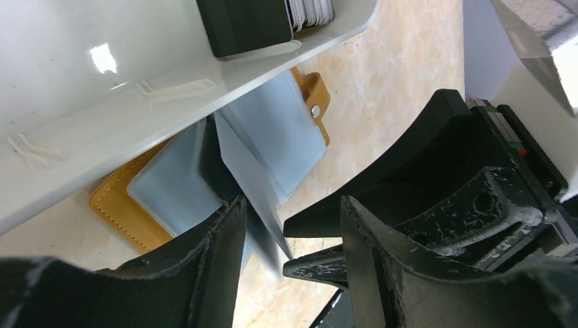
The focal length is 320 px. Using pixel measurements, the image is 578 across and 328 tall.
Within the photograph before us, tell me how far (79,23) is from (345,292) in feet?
1.035

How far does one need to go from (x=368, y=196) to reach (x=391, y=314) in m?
0.104

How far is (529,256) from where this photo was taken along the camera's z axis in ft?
0.391

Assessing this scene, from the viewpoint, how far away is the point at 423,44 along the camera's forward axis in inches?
16.15

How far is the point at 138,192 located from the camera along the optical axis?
153 mm

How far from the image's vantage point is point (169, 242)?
92 millimetres

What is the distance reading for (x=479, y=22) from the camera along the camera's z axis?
0.534 m

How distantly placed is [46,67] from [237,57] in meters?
0.087

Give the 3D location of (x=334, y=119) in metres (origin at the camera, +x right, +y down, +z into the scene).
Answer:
(0.040, -0.040, 0.285)

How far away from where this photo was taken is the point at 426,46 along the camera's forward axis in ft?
1.376

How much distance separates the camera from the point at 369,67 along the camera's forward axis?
1.049 ft

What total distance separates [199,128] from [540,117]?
0.156m

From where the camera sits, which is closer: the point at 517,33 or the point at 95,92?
the point at 517,33

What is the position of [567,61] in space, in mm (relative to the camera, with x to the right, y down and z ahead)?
(81, -30, 90)

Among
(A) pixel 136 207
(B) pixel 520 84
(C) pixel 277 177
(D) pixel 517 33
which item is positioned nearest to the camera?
(D) pixel 517 33

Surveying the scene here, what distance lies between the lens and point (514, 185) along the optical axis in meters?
0.110

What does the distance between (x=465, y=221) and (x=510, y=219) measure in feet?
0.055

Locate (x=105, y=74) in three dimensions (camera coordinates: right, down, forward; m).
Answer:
(-0.084, -0.041, 0.145)

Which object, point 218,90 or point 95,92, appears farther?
point 95,92

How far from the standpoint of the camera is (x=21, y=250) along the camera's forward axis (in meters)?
0.132

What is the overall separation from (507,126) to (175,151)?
15.5 cm

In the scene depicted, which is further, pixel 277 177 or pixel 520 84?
pixel 277 177

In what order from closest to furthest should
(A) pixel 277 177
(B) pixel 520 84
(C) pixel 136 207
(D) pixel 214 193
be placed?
1. (B) pixel 520 84
2. (C) pixel 136 207
3. (D) pixel 214 193
4. (A) pixel 277 177
